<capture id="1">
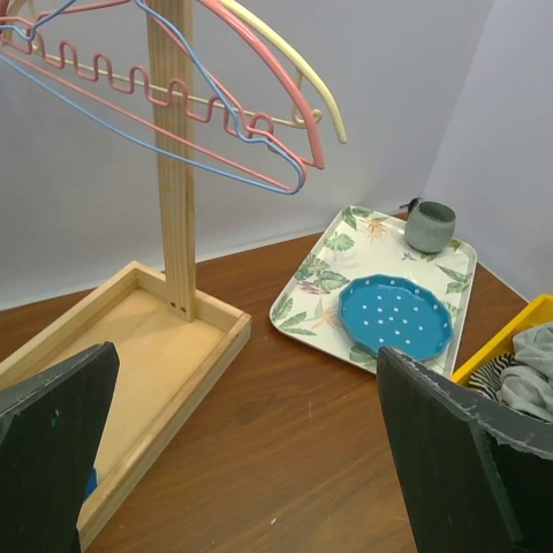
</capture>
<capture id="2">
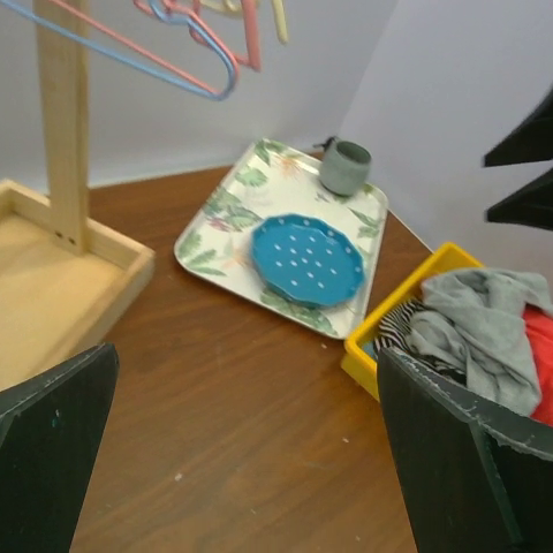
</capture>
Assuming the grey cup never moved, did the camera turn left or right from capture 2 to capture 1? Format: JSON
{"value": "left"}
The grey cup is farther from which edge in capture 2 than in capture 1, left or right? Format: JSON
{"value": "right"}
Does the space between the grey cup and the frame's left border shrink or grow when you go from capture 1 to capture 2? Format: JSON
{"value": "shrink"}
